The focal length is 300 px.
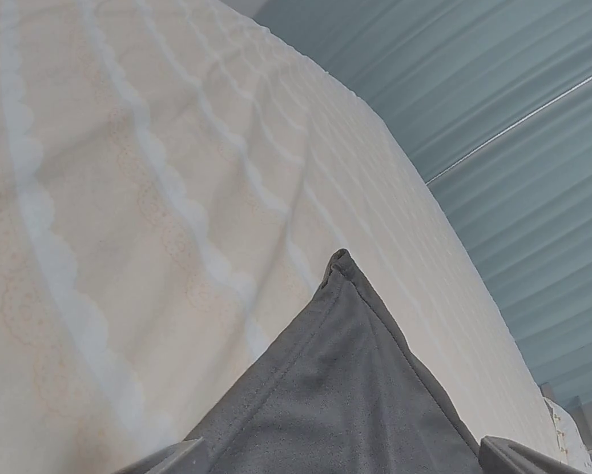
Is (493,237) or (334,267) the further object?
(493,237)

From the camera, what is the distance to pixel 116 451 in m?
0.08

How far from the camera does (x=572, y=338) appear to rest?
3.563 feet

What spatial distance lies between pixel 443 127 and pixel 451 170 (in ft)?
0.74

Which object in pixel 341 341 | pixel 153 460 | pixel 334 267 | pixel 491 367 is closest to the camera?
pixel 153 460

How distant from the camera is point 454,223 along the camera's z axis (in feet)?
4.52

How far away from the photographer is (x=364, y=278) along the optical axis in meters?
0.27

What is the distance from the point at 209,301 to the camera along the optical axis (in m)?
0.15

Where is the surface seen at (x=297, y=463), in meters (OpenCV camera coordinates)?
(-0.002, 0.104, 0.113)

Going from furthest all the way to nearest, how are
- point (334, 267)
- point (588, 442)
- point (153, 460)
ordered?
point (588, 442) > point (334, 267) > point (153, 460)

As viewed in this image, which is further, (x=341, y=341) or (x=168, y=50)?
(x=168, y=50)

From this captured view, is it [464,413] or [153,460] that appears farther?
[464,413]

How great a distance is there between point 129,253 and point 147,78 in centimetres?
16.2

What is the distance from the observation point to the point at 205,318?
0.14 m

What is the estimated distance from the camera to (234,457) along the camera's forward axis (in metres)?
0.10

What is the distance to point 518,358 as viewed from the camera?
85.0cm

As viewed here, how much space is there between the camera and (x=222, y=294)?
0.507 feet

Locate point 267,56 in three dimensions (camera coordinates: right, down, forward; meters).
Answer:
(-0.055, -0.310, 0.490)

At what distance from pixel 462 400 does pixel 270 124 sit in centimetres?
39.3

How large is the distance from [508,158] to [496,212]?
0.28 metres

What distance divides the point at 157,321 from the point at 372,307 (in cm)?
18.2

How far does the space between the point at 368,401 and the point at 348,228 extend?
7.52 inches

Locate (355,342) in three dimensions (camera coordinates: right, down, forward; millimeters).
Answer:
(43, 75, 201)
